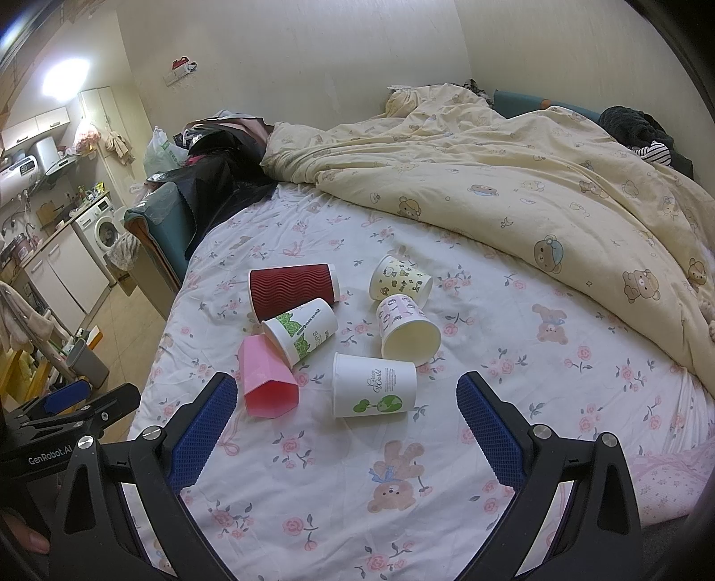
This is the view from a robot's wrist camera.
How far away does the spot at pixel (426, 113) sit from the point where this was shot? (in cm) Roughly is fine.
98
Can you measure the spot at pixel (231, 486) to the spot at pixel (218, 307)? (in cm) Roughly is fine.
32
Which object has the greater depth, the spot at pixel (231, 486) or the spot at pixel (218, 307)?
spot at pixel (218, 307)
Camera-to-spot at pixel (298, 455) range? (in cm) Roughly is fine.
26
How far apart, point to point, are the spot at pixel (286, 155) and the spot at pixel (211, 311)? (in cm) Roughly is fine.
70
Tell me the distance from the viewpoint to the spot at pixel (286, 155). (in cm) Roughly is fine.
90
